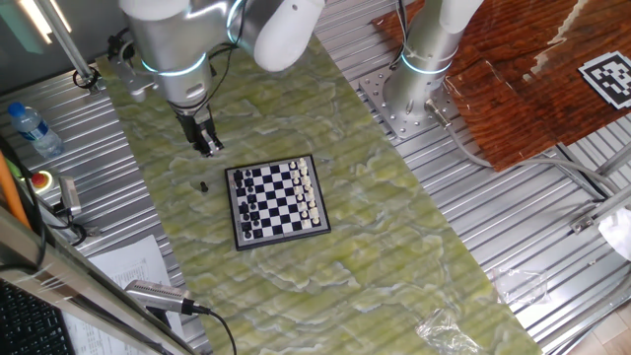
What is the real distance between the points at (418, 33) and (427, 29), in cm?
2.8
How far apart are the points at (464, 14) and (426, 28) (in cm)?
8.4
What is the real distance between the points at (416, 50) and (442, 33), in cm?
8.3
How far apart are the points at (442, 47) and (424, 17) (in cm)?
8.3
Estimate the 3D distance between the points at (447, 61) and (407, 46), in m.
0.099
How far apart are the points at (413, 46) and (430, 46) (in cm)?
4.4
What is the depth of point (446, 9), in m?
0.900
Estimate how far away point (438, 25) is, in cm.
95.6
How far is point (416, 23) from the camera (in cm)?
100.1
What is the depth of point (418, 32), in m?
1.004
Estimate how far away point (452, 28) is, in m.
0.959
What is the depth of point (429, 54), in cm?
103.1
